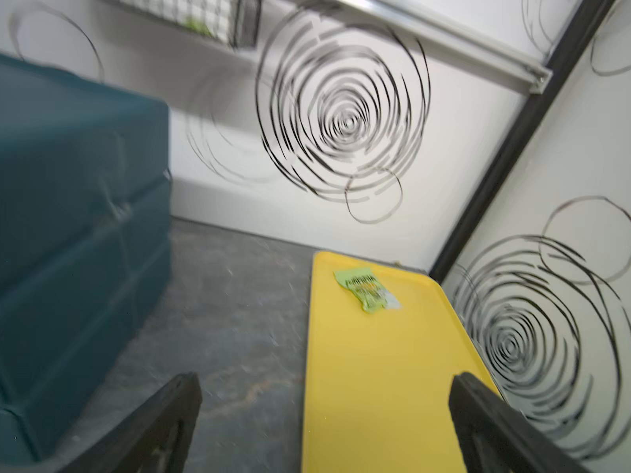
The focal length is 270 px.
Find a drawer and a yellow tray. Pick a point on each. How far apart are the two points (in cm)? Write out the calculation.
Drawer: at (47, 205), depth ≈ 15.4 cm
Yellow tray: at (372, 369), depth ≈ 34.8 cm
Gap across the image ≈ 28.7 cm
Depth gap = 34.8 - 15.4 = 19.4 cm
Distance = sqrt(gap across the image^2 + depth gap^2) = sqrt(28.7^2 + 19.4^2) = 34.6 cm
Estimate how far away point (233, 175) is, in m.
0.52
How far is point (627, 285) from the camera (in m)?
0.32
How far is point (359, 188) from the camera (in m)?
0.55
